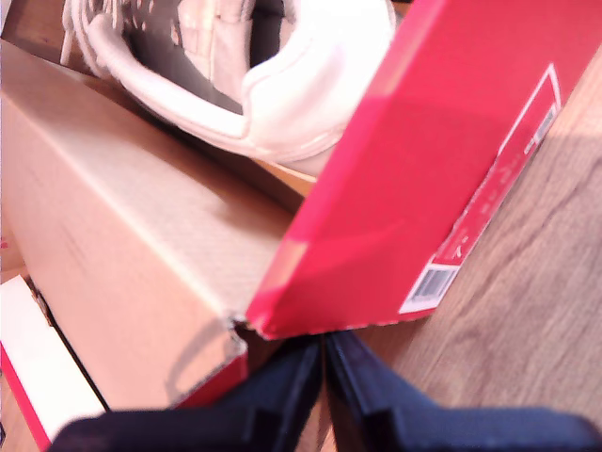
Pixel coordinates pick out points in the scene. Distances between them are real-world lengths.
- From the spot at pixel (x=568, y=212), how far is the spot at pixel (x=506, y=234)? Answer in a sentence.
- The real-world distance between the spot at pixel (x=568, y=212) and the spot at pixel (x=506, y=234) is approximately 2.2 centimetres.
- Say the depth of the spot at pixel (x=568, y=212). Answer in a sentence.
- The distance from the camera to the spot at pixel (x=568, y=212) is 15.8 centimetres.
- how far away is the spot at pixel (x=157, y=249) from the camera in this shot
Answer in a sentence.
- The distance between the lens and the spot at pixel (x=157, y=249) is 10.6 centimetres.
